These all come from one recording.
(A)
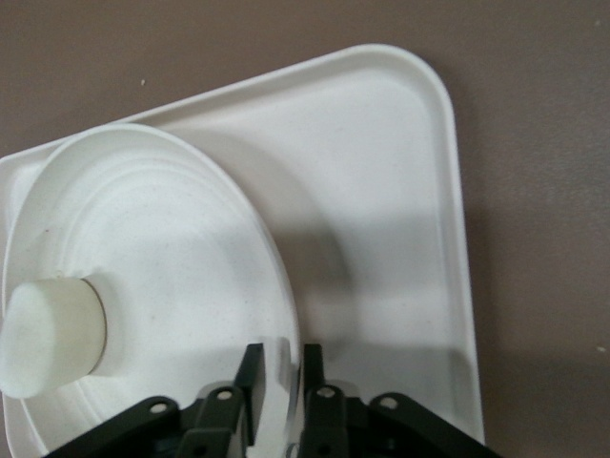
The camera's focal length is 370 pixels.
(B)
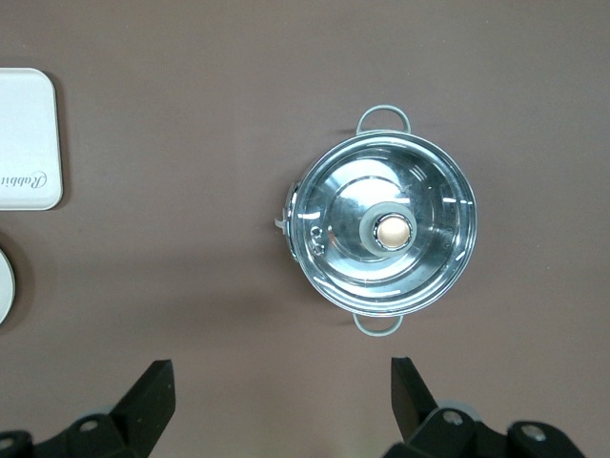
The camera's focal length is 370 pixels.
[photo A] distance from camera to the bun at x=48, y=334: 189 millimetres.
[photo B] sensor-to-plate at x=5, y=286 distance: 595 millimetres.
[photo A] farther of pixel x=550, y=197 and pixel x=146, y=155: Pixel x=146, y=155.
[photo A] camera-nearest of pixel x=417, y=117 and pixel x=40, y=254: Pixel x=417, y=117.
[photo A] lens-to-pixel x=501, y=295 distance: 133 millimetres.
